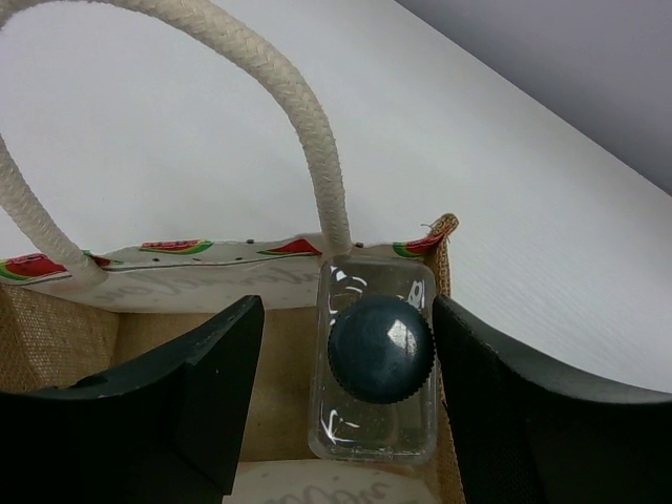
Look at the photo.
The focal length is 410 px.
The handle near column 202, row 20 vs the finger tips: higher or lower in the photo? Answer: higher
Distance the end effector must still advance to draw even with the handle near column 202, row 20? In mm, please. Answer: 22 mm
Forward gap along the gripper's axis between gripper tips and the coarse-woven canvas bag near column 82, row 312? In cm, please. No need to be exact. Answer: 4 cm
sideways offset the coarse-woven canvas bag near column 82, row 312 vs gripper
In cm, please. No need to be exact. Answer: 15 cm to the left
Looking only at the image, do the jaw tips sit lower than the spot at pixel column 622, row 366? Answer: no
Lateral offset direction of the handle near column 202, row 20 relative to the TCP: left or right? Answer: left
